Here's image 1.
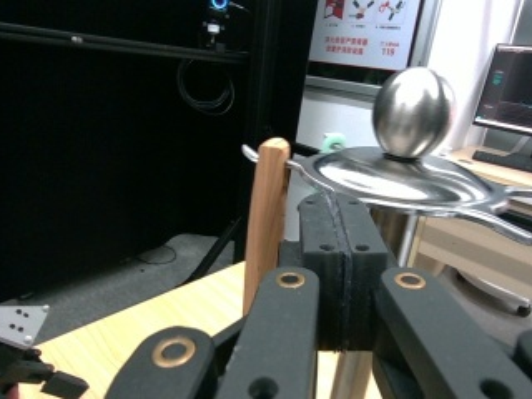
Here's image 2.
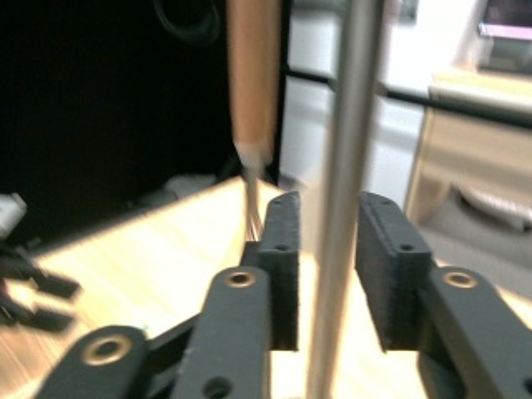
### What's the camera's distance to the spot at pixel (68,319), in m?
Approx. 0.36 m.

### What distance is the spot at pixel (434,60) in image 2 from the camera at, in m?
Approx. 1.25 m.

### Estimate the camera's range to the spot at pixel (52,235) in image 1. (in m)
Approx. 1.35 m.

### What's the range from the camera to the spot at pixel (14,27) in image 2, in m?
Approx. 1.10 m.

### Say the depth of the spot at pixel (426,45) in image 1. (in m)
Approx. 1.27 m.

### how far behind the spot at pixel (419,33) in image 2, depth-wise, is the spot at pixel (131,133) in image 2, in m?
Approx. 0.23 m.

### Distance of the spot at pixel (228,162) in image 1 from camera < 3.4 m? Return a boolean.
True

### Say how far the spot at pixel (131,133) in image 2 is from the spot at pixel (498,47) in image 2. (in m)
Approx. 1.71 m.

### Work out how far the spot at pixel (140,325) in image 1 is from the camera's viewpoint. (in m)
Approx. 0.61 m.

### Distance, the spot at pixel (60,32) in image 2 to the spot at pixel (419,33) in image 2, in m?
Approx. 1.20 m.

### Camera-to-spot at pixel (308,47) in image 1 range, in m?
Approx. 1.50 m.

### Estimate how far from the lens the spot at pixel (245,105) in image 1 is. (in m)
Approx. 1.61 m.

